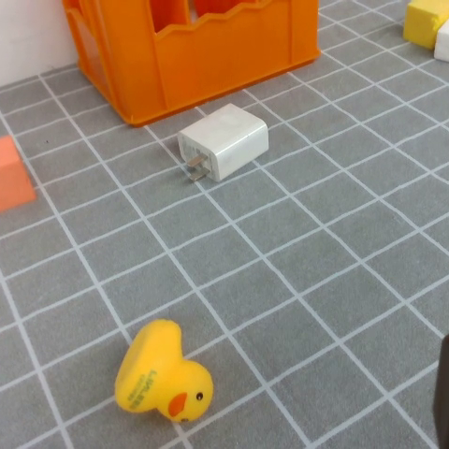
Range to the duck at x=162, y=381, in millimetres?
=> 263 millimetres.
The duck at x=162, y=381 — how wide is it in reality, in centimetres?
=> Close to 4 centimetres.
